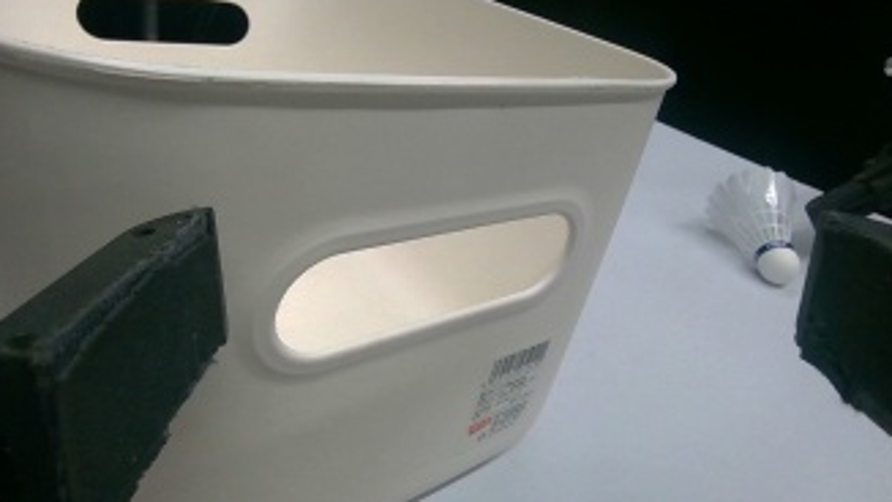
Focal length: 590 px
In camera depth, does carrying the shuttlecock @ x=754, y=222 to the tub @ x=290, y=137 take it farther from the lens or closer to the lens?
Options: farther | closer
closer
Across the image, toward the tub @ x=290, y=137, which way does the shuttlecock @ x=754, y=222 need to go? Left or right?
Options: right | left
left
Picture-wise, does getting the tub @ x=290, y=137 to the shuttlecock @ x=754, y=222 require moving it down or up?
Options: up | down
down
